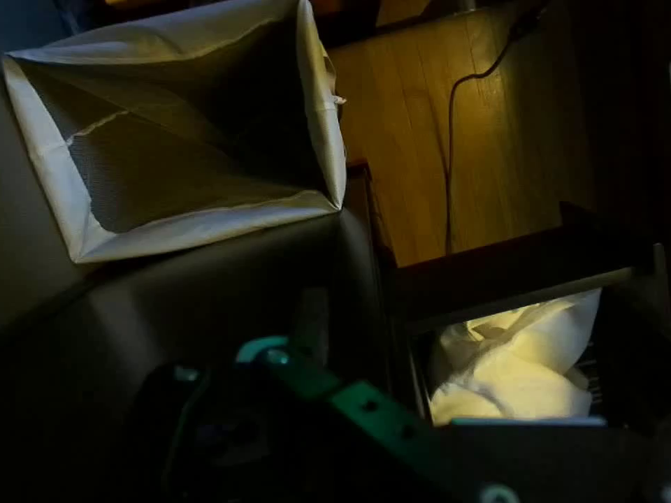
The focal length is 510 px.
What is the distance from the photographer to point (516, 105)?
1.281m

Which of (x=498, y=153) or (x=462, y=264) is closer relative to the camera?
(x=462, y=264)

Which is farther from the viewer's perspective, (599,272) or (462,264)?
(462,264)

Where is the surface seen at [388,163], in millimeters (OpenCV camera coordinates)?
(139, -229, 1333)

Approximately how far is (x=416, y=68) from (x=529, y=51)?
282mm

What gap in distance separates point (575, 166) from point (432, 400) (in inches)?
39.20

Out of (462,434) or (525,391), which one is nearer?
(462,434)

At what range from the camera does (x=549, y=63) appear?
4.081 feet

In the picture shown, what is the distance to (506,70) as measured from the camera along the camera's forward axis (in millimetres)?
1258

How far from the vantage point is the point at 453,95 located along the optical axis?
4.193 feet

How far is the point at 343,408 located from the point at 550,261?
0.466 meters

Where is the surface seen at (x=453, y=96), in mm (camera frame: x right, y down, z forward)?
(299, -392, 1279)

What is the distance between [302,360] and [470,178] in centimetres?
129.7

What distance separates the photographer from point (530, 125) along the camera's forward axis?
4.246ft

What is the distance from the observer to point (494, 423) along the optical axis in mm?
95

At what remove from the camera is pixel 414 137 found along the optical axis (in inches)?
51.51

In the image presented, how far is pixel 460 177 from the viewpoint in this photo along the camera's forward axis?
133.9 cm
